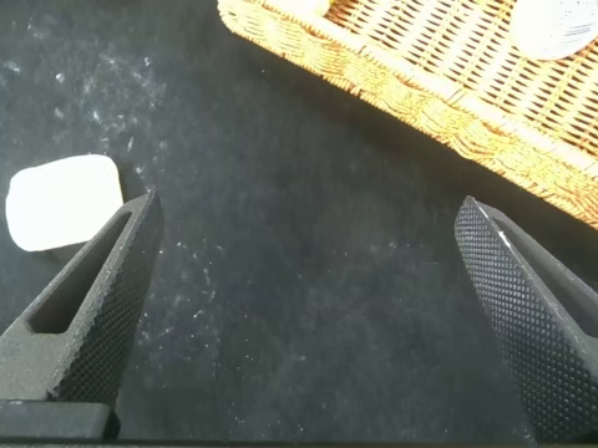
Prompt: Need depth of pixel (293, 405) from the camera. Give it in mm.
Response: 273 mm

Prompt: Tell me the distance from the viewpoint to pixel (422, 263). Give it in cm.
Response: 27.3 cm

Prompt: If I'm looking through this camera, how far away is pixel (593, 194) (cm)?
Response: 22.6 cm

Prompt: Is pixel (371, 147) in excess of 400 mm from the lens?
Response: Nope

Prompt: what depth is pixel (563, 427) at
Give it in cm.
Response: 7.6 cm

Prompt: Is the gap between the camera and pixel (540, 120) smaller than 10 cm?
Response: Nope

